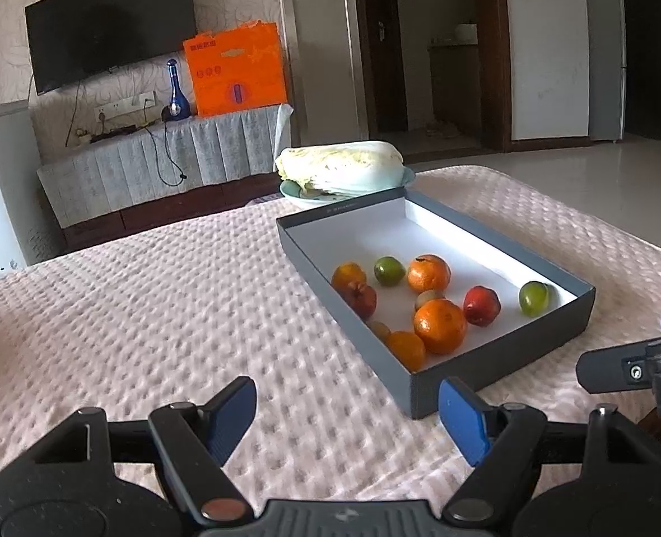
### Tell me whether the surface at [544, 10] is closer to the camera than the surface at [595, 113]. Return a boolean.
True

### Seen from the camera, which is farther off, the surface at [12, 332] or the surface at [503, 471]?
surface at [12, 332]

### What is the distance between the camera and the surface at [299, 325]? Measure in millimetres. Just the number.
365

